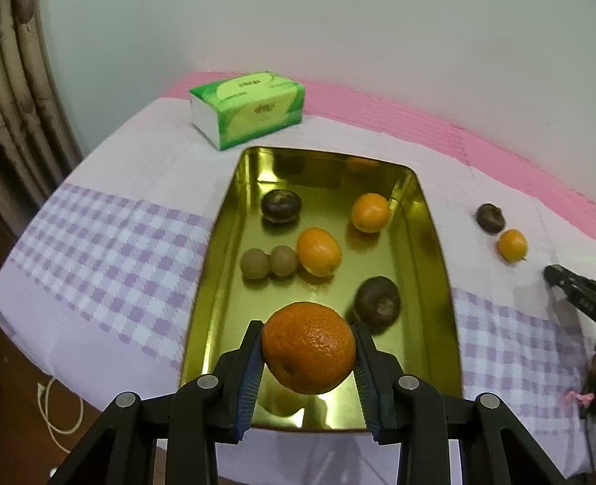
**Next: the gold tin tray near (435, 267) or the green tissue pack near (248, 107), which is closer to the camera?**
The gold tin tray.

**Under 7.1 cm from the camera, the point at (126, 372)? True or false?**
False.

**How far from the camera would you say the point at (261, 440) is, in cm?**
~15.6 cm.

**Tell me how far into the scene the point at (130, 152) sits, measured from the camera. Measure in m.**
~0.330 m.

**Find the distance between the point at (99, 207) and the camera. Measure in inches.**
~10.5 in.

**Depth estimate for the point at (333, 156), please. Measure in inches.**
~10.5 in.

